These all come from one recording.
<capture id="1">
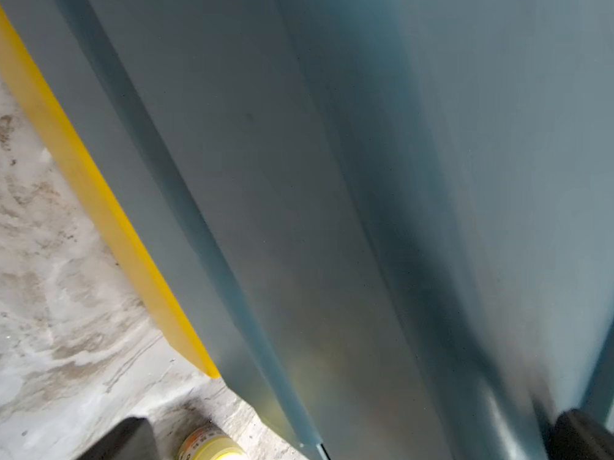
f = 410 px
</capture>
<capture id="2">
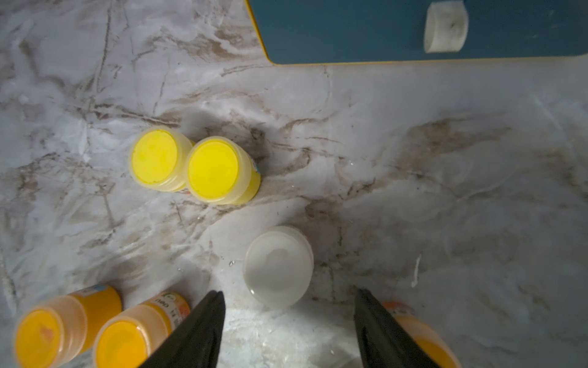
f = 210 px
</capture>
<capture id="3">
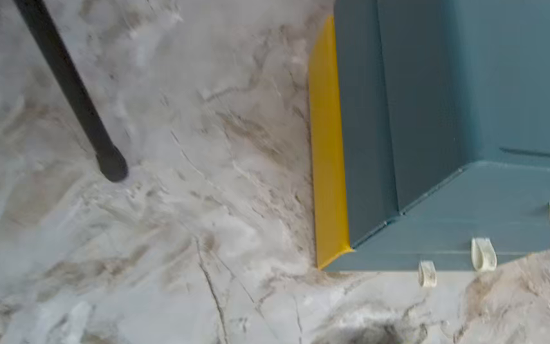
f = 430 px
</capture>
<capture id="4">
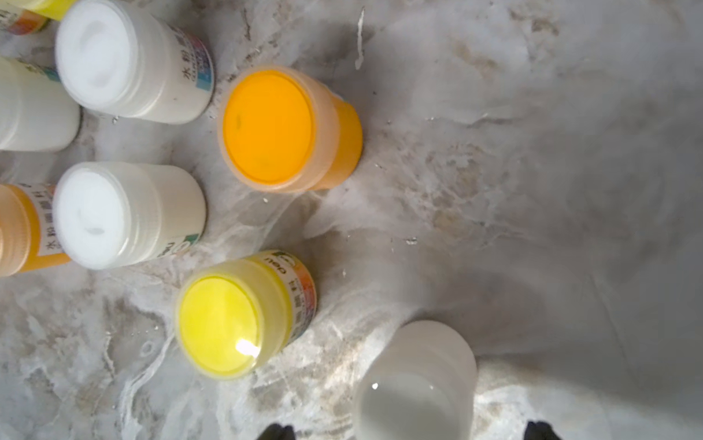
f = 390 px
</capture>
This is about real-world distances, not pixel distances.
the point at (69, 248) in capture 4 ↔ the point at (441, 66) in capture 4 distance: 13.7 cm.
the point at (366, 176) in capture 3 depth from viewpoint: 29.1 cm.
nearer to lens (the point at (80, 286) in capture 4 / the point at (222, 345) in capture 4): The point at (222, 345) in capture 4.
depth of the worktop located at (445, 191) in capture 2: 12.1 cm.
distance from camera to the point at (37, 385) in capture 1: 23.0 cm.
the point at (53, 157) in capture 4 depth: 19.7 cm.
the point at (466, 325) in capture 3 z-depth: 38.7 cm.
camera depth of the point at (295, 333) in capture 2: 12.3 cm.
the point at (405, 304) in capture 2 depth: 11.6 cm.
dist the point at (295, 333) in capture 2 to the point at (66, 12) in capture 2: 30.8 cm.
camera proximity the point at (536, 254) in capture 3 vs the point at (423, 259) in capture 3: The point at (423, 259) in capture 3.
